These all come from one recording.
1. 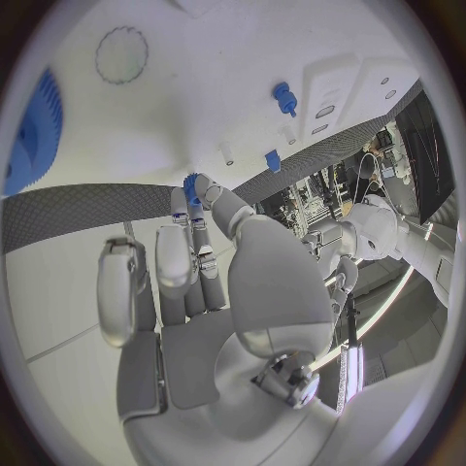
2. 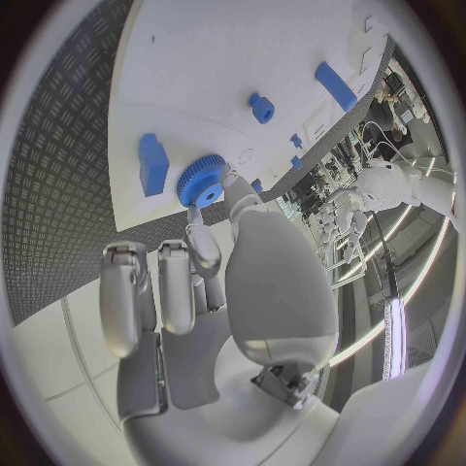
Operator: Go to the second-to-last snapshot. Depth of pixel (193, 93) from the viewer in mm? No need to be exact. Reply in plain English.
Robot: I'd estimate 60mm.
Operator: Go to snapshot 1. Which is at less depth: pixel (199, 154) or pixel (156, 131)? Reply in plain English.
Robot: That would be pixel (156, 131).
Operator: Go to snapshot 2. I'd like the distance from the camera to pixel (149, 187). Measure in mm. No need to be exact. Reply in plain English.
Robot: 65mm.
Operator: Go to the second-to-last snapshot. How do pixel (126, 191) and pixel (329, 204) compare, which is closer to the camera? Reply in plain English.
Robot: Pixel (126, 191) sits closer.
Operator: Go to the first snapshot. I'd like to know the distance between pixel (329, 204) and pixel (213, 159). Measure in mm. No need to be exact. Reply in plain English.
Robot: Close to 727mm.
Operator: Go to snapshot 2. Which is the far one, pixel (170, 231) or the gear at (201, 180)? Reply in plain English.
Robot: Pixel (170, 231) is deeper.
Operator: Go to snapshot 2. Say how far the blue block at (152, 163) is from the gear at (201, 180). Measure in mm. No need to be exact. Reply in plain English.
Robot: Just about 64mm.
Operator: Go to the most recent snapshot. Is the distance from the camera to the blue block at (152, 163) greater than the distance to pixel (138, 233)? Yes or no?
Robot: No
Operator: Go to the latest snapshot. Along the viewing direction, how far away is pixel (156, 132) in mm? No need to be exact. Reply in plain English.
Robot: Estimated at 63mm.
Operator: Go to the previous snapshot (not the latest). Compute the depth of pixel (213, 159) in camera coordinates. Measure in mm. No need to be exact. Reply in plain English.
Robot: Around 145mm.
